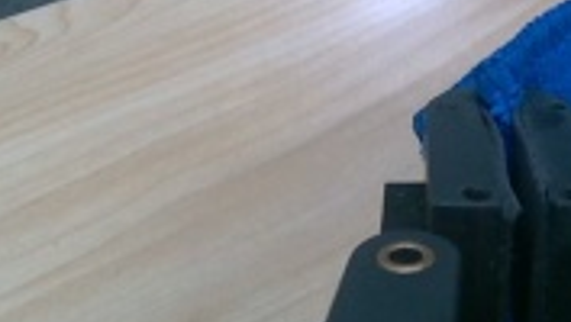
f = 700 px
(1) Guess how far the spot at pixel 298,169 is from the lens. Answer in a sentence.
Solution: In this image, the depth of the spot at pixel 298,169 is roughly 0.254 m.
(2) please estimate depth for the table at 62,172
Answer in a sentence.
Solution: Relative to the camera, the table at 62,172 sits at a depth of 0.264 m.
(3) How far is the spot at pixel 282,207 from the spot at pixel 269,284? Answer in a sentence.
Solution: Measured point to point, the spot at pixel 282,207 and the spot at pixel 269,284 are 0.029 m apart.
